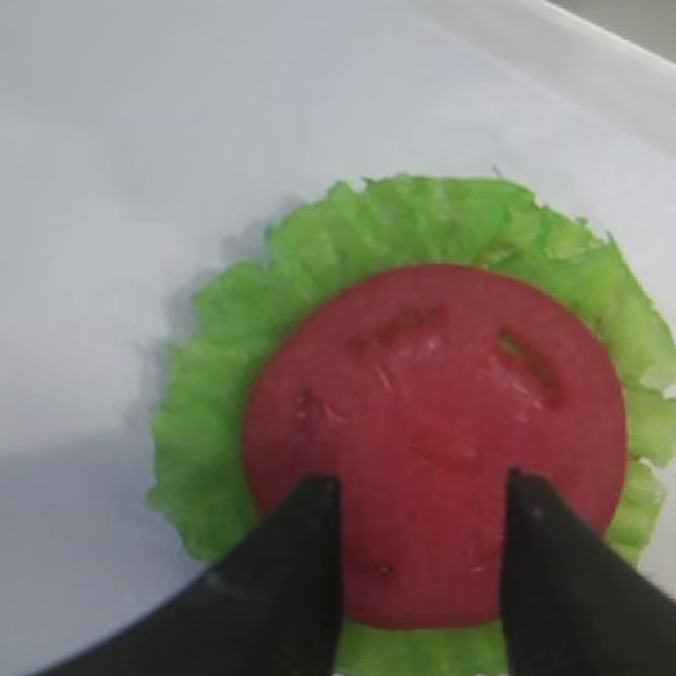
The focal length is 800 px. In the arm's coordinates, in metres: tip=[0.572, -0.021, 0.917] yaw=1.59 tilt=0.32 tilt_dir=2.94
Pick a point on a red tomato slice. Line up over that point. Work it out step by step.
Red tomato slice: pixel (441, 378)
Where the gripper would land: (409, 480)
Error right in the image ≈ 0.006 m
Error up in the image ≈ 0.021 m
Image right, in the arm's axes = (cos(yaw), sin(yaw)) = (cos(1.59), sin(1.59)) = (-0.019, 1.000)
Image up, in the arm's axes = (-sin(yaw), cos(yaw)) = (-1.000, -0.019)
Move = error right × image right + error up × image up = 0.006 × (-0.019, 1.000) + 0.021 × (-1.000, -0.019) = (-0.021, 0.006) m
New position = tip + move = (0.572, -0.021) + (-0.021, 0.006) = (0.551, -0.015) m
Distance to move = √((-0.021)² + 0.006²) = 0.022 m
Lined up before moving (within 0.02 m)? 0.022 ≥ 0.02, so no
